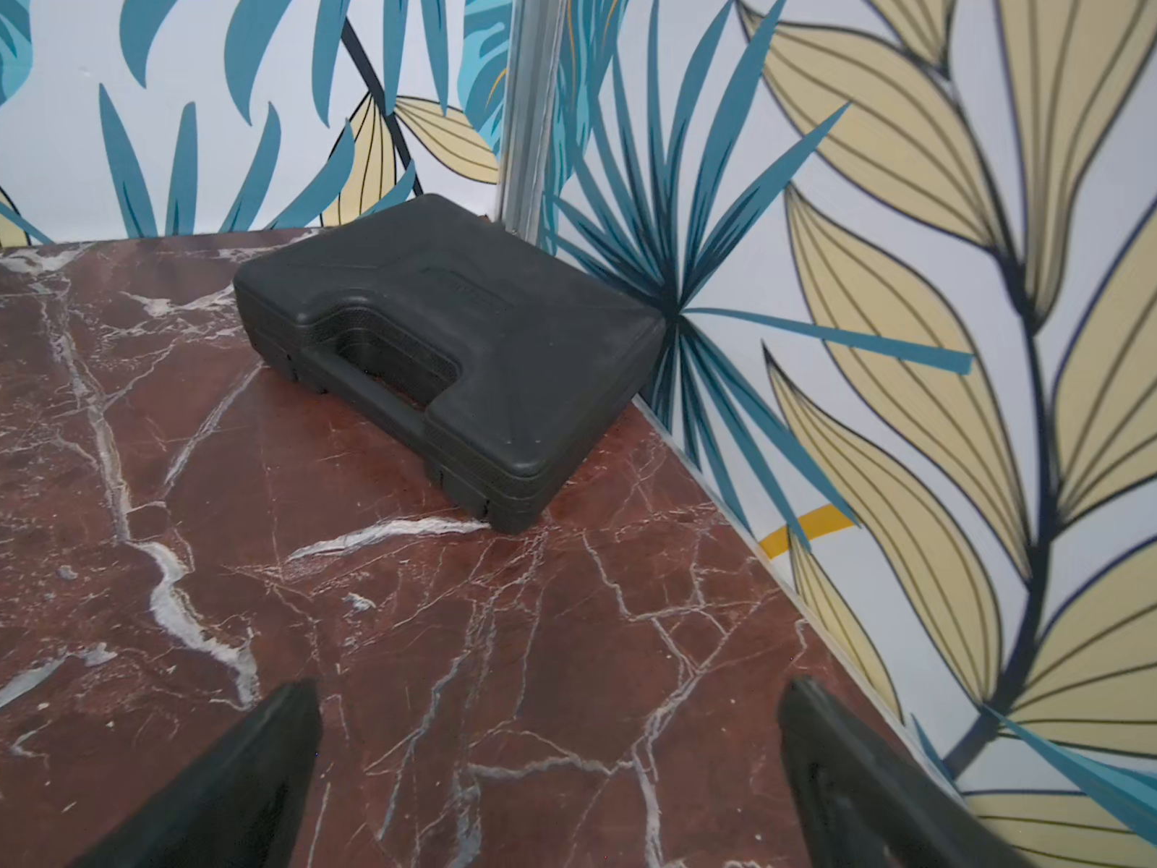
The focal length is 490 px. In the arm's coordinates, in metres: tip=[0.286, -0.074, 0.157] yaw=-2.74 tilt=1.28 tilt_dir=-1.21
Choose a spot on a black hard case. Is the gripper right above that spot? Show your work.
Black hard case: pixel (483, 351)
Going straight down, the gripper lands at: (490, 845)
Error right in the image ~ -0.030 m
Error up in the image ~ 0.203 m
Image right, in the arm's axes = (cos(yaw), sin(yaw)) = (cos(-2.74), sin(-2.74)) = (-0.920, -0.391)
Image up, in the arm's axes = (-sin(yaw), cos(yaw)) = (0.391, -0.920)
Move = error right * image right + error up * image up = -0.030 * (-0.920, -0.391) + 0.203 * (0.391, -0.920) = (0.107, -0.175) m
Goal = tip + move = (0.286, -0.074) + (0.107, -0.175) = (0.393, -0.249) m
Length of the move = sqrt(0.107**2 + (-0.175)**2) = 0.205 m
Lined up (within 0.02 m)? 0.205 >= 0.02, so no
